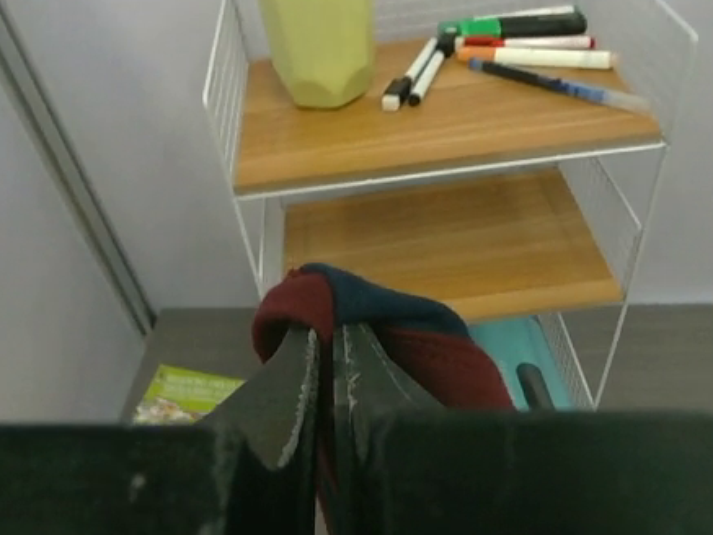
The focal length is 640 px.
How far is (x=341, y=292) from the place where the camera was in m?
0.135

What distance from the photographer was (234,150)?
44.1 centimetres

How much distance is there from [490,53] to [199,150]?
35.9 centimetres

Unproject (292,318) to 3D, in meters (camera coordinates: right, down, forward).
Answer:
(-0.013, 0.010, 0.132)

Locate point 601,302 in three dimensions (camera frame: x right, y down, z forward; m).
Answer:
(0.203, 0.029, 0.534)

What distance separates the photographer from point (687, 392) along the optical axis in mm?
748

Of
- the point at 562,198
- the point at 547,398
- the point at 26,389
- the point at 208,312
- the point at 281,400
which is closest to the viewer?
the point at 281,400

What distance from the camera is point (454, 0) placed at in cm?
53.4

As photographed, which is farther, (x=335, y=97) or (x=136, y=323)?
(x=136, y=323)

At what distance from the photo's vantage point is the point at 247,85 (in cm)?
52.1

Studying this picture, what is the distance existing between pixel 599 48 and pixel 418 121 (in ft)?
0.542

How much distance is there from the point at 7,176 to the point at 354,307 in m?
0.629

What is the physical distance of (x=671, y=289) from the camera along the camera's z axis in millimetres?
831

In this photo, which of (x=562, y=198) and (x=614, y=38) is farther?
(x=562, y=198)

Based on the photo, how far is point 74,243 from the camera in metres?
0.769

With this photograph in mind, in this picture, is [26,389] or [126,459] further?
[26,389]

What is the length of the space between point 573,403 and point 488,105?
0.428 m

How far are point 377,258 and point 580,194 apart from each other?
0.704 feet

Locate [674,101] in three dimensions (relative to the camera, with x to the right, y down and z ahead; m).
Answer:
(0.199, -0.104, 0.397)

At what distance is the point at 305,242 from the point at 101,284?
0.355 m

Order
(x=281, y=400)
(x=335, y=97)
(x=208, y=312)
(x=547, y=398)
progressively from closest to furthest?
1. (x=281, y=400)
2. (x=335, y=97)
3. (x=547, y=398)
4. (x=208, y=312)

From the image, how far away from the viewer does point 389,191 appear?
66.9cm

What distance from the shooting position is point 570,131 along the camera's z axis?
1.410ft
